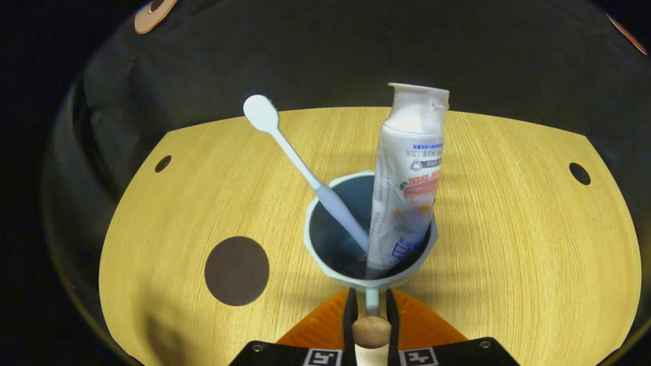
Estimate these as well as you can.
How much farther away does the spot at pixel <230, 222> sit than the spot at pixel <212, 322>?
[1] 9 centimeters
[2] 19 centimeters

1

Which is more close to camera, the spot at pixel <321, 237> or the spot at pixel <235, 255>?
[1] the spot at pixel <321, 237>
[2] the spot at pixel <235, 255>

1

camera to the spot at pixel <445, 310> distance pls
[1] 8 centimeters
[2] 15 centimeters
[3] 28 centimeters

2

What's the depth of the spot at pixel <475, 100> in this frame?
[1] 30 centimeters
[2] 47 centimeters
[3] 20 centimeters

1

